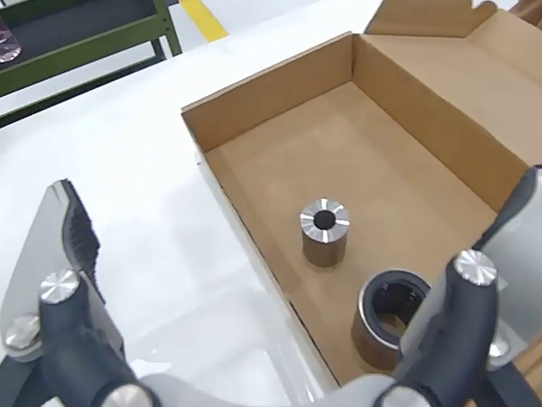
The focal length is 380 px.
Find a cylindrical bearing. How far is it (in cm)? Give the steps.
Location: (322, 219)
Edges: (324, 198), (324, 267)
Size in the image = 267 - 198 = 69 px
Real size ≈ 5.8 cm
Distance = focal length × real size / size in the image = 380 × 5.8 / 69 = 31.9 cm
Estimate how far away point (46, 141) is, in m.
0.459
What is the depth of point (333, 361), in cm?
27.4
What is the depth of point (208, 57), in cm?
52.2
